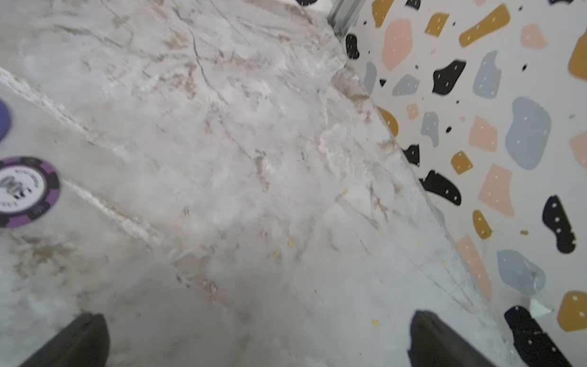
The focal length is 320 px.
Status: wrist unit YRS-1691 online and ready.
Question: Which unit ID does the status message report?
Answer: The status message reports unit YRS-1691.

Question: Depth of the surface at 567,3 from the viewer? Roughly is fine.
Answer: 29 cm.

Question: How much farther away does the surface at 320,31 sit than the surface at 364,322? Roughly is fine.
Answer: by 20 cm

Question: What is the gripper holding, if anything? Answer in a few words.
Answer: Nothing, it is empty.

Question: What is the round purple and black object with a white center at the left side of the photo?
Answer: It is a poker chip.

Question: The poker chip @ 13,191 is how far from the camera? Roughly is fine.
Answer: Approximately 16 cm.

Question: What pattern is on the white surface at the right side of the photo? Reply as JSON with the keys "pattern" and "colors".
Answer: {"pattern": "terrazzo-like irregular blobs", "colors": ["black", "gray", "pink", "mustard"]}

